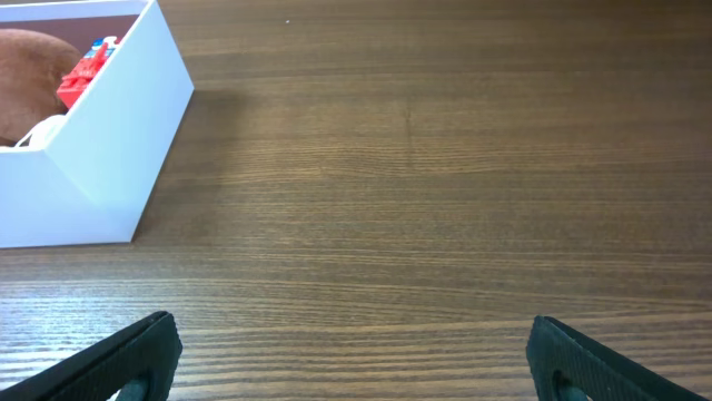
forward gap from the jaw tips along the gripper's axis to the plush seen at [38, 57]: 23 cm
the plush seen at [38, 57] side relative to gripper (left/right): left
